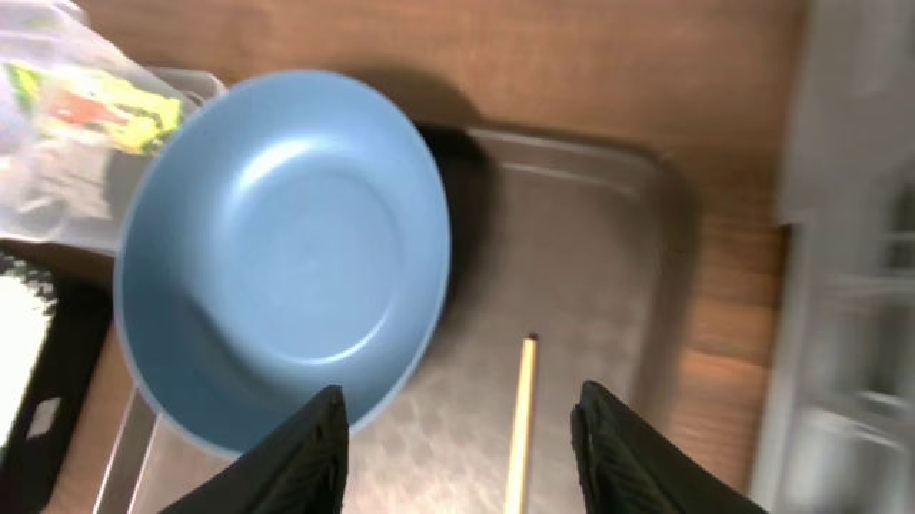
approach-axis distance from the gripper tips to the brown tray at pixel (x=574, y=212): 16 centimetres
L/R offset from the gripper to the brown tray at pixel (x=574, y=212): right by 6 centimetres
